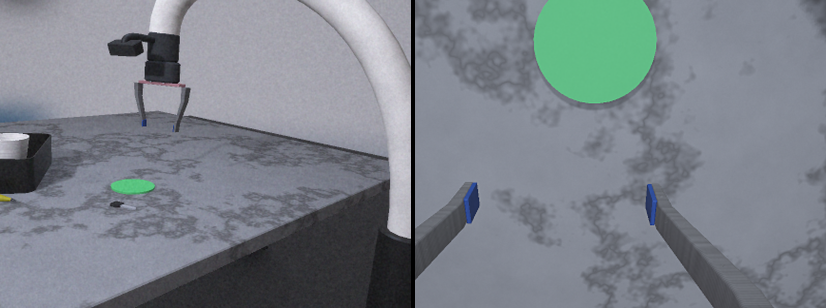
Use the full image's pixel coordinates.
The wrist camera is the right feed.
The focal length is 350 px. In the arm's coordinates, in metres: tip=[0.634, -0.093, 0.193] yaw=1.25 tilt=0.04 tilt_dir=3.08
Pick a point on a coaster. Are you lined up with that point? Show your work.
Coaster: pixel (595, 40)
Going straight down, the gripper lands at: (572, 118)
Error right in the image ≈ 0.017 m
Error up in the image ≈ 0.062 m
Image right, in the arm's axes = (cos(yaw), sin(yaw)) = (cos(1.25), sin(1.25)) = (0.315, 0.949)
Image up, in the arm's axes = (-sin(yaw), cos(yaw)) = (-0.949, 0.315)
Move = error right × image right + error up × image up = 0.017 × (0.315, 0.949) + 0.062 × (-0.949, 0.315) = (-0.053, 0.036) m
New position = tip + move = (0.634, -0.093) + (-0.053, 0.036) = (0.581, -0.057) m
Distance to move = √((-0.053)² + 0.036²) = 0.064 m
Lined up (within 0.02 m)? 0.064 ≥ 0.02, so no
